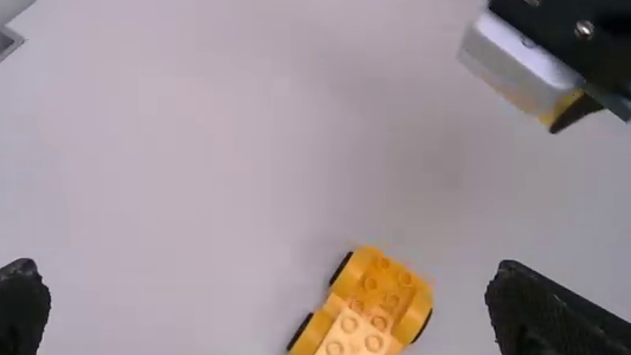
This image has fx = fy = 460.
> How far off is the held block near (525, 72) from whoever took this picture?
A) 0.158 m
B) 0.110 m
A
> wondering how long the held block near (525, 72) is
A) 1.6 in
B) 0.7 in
A
